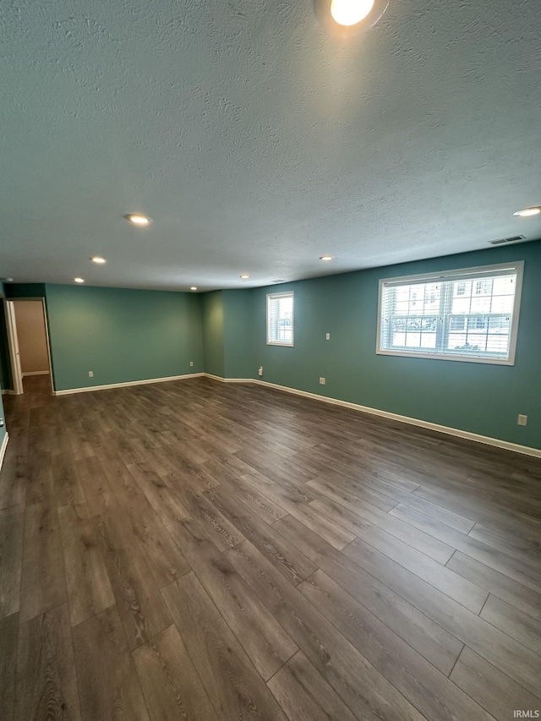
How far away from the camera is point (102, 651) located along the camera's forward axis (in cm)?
125

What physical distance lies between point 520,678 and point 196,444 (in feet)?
10.1

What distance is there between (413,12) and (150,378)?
716cm

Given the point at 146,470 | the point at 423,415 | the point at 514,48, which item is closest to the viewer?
the point at 514,48

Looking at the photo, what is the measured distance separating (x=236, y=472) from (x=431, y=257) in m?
3.71

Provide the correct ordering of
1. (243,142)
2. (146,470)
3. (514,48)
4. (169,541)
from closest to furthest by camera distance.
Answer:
(514,48), (243,142), (169,541), (146,470)

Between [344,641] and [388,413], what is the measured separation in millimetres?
3436

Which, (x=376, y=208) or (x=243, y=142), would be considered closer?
(x=243, y=142)

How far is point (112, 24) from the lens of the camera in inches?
30.0

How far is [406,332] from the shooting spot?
410 centimetres

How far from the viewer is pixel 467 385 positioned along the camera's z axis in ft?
11.5

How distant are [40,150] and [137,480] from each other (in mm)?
2571

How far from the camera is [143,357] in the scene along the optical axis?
22.1ft

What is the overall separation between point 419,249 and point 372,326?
1.45 metres

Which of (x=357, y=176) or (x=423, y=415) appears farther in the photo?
(x=423, y=415)

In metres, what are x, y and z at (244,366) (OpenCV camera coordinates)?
(-0.66, 0.15, 6.98)

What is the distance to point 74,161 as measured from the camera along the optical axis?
4.63 feet

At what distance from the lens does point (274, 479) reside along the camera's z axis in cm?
264

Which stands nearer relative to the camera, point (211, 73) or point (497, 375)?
point (211, 73)

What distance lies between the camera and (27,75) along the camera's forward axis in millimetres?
909

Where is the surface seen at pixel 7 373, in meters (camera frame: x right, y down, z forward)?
(-5.76, 0.28, 5.93)

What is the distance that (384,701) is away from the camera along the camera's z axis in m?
1.08

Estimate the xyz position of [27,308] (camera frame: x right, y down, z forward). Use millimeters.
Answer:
(-6931, -1471, 7730)
